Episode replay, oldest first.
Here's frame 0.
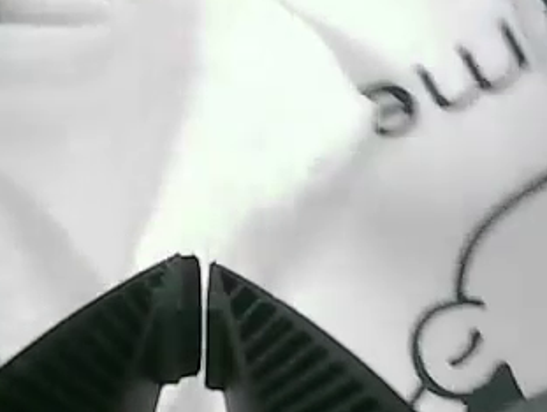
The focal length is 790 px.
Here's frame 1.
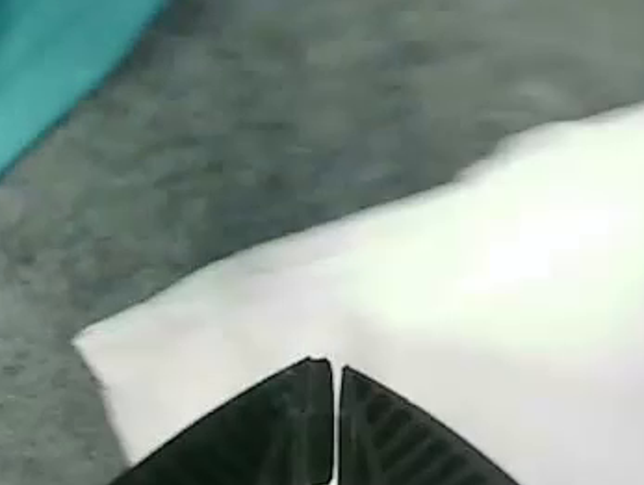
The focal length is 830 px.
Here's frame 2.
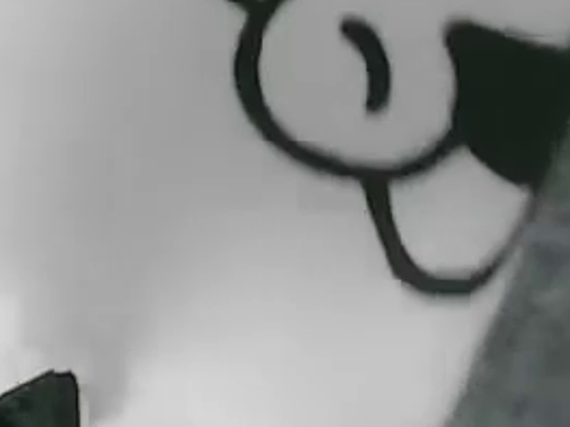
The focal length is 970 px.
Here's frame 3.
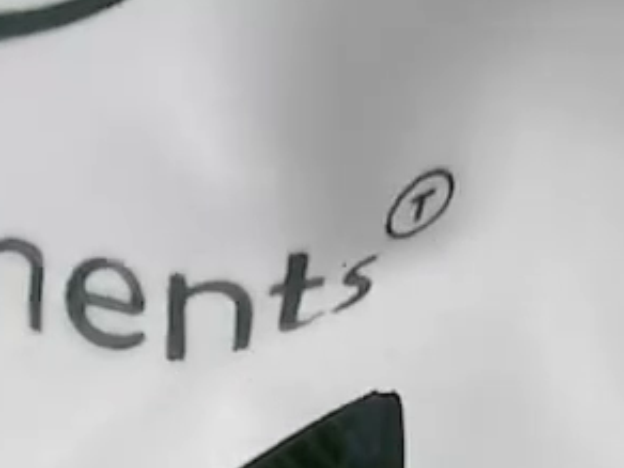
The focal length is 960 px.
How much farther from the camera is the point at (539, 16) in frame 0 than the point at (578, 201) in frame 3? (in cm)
2.4 cm
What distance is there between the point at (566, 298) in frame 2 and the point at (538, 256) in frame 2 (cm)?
1.0 cm
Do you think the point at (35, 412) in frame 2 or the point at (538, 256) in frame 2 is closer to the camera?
the point at (35, 412) in frame 2
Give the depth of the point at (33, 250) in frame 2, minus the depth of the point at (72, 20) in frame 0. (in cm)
-3.0 cm
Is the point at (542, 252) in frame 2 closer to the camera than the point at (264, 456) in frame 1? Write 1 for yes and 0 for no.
0
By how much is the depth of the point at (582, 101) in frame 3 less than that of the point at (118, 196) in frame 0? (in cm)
2.4 cm
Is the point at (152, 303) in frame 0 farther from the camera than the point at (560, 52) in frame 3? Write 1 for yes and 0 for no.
0
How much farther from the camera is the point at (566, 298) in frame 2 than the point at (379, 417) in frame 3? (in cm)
2.5 cm
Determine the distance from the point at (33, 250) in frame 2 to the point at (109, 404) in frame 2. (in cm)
3.1 cm
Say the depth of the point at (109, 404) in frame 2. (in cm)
15.3 cm
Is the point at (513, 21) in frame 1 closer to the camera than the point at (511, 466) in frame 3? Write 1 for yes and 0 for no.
1
